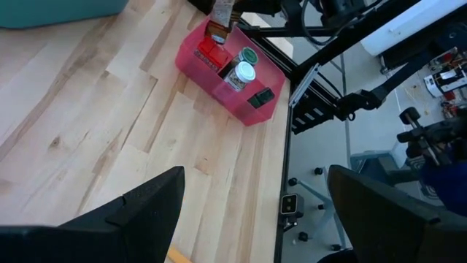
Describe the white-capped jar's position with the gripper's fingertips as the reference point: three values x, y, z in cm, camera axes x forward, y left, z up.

[37.2, -0.1, 13.6]

